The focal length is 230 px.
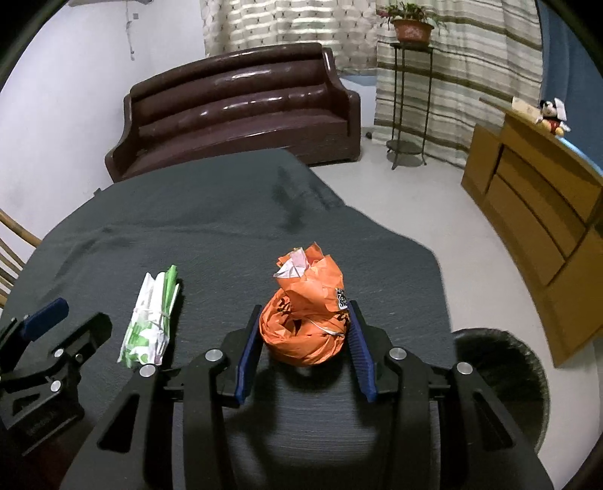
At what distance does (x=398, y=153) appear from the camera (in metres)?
1.519

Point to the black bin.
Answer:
(501, 373)

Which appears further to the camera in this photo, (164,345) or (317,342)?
(164,345)

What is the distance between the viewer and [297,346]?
3.52 inches

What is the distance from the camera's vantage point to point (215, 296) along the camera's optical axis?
165 mm

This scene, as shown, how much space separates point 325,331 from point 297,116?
5.625 ft

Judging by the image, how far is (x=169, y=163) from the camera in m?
1.255

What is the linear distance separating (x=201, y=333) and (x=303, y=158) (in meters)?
1.516

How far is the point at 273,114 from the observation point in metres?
1.542

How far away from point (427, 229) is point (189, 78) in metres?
2.052

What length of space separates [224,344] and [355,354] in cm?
5.3

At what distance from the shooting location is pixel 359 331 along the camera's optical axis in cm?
9.0

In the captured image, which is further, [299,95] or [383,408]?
[299,95]

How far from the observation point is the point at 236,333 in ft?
0.292

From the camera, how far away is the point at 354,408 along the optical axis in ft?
0.345

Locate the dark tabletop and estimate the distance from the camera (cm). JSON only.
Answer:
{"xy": [211, 234], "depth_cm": 21.5}

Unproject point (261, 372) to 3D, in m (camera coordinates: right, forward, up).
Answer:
(-0.027, 0.125, -0.071)

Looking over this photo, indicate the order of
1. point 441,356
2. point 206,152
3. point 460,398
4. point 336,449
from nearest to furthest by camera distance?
point 460,398, point 336,449, point 441,356, point 206,152

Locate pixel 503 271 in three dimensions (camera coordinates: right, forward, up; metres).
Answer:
(0.942, 0.801, -0.083)
